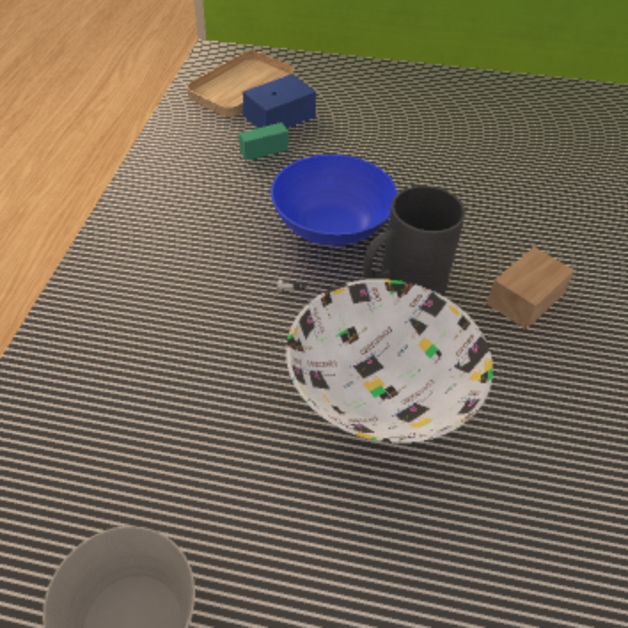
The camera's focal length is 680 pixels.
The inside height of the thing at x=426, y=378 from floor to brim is 6 centimeters.
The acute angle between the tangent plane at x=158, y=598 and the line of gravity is 90°.
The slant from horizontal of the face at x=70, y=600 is 76°.
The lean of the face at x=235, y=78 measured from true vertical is 89°.
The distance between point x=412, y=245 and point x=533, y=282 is 14 centimeters.
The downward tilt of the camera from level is 49°.
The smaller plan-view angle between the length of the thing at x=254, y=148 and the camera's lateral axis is 25°.
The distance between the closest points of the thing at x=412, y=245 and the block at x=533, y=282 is 5 centimeters.
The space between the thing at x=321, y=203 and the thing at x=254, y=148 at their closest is 9 centimeters.
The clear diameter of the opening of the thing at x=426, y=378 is 18 centimeters.
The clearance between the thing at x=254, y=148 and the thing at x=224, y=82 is 9 centimeters.
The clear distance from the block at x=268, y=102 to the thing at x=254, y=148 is 2 centimeters.
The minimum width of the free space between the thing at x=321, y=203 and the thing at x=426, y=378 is 9 centimeters.
